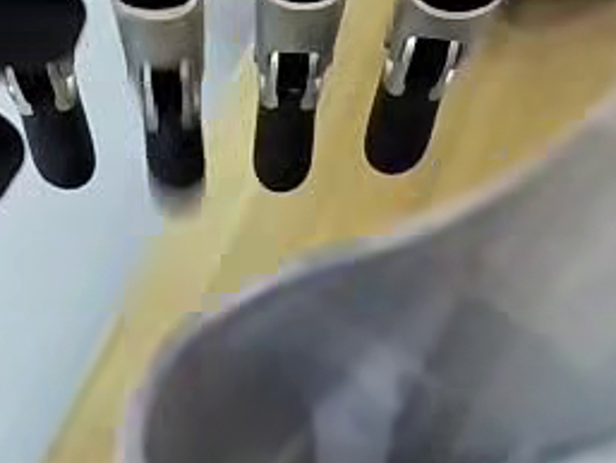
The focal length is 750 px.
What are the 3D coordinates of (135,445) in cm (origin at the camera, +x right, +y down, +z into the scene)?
(-3.4, 4.2, 14.4)

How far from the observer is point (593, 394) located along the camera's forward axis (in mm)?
161

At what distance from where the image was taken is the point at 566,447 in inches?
6.25

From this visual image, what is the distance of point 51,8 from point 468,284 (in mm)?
135

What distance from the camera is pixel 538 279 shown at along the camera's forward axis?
0.569 ft

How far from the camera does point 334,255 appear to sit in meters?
0.17

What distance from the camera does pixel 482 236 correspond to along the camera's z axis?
7.02 inches

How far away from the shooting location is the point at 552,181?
0.18m

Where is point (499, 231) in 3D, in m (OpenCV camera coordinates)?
(0.043, 0.000, 0.178)

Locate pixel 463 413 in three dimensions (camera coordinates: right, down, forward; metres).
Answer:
(0.035, 0.042, 0.172)

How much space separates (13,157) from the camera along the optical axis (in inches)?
2.46

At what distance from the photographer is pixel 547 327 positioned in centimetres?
17.0

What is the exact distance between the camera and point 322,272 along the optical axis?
17.0 cm
